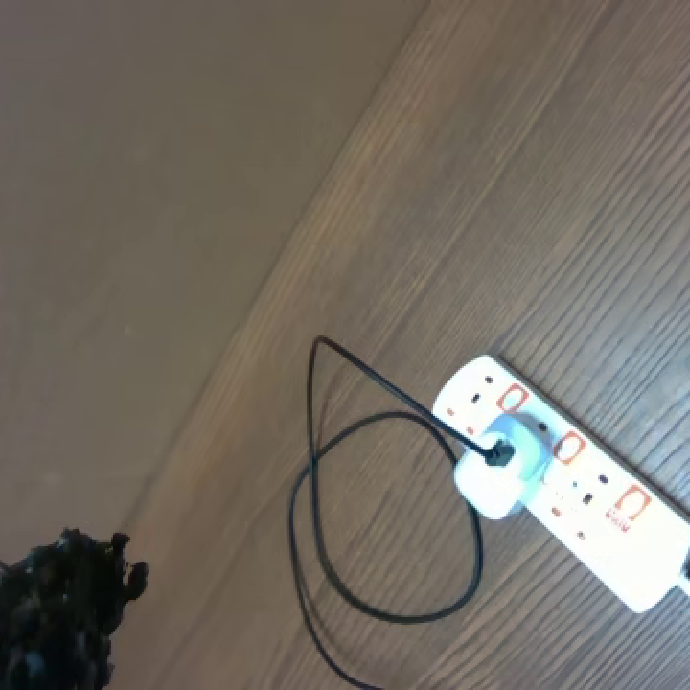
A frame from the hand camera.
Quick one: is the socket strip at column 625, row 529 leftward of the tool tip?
no

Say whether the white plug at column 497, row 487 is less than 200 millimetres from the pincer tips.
no

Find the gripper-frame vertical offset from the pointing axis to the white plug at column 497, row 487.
192 millimetres down

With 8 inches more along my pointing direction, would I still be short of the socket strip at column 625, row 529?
yes

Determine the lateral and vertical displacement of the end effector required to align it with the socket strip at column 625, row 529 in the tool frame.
128 millimetres to the right, 206 millimetres down

